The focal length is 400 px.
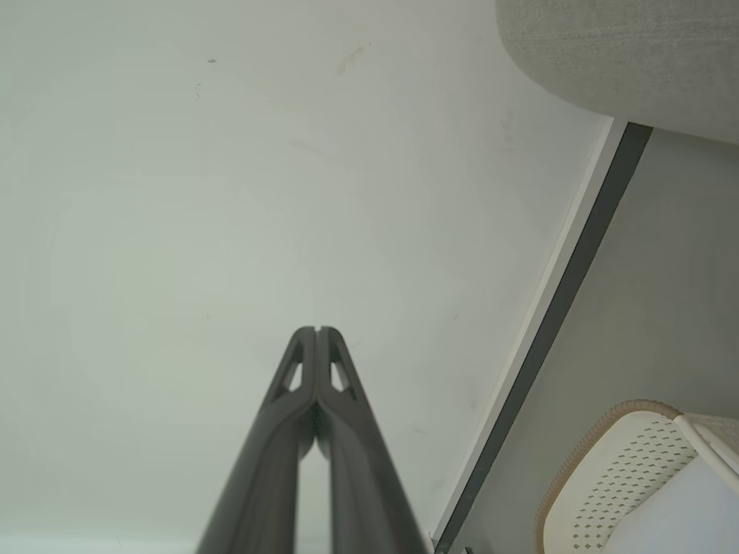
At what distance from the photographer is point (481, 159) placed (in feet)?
1.941

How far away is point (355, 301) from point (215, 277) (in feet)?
0.747

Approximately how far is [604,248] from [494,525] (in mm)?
632

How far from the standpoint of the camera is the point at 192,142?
51.1 centimetres

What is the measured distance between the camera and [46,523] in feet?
2.531

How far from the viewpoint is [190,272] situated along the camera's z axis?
1.925 ft

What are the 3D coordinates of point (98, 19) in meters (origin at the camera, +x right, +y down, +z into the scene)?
(-0.308, -0.295, 0.434)

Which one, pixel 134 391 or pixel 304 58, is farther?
pixel 134 391

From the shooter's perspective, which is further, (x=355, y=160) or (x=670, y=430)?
(x=355, y=160)

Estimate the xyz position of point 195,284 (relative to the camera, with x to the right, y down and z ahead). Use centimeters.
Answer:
(-27.3, 1.1, 59.7)

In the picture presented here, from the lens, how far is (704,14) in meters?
0.198

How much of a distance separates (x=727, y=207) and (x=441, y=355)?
434 mm

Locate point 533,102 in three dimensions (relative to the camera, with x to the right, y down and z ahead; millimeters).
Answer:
(213, -230, 570)

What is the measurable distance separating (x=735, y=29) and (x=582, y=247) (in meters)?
0.519

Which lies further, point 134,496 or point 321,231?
point 134,496

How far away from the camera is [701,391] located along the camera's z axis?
1.642ft

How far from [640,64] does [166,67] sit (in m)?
0.473

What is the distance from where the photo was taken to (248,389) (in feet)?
2.317

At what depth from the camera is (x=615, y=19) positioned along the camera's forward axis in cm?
24.8

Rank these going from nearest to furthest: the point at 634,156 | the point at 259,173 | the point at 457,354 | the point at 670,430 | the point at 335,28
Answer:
1. the point at 670,430
2. the point at 335,28
3. the point at 259,173
4. the point at 634,156
5. the point at 457,354

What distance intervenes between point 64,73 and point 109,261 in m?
0.247

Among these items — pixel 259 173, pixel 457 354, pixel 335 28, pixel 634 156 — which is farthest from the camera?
pixel 457 354

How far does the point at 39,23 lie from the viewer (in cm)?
42.1
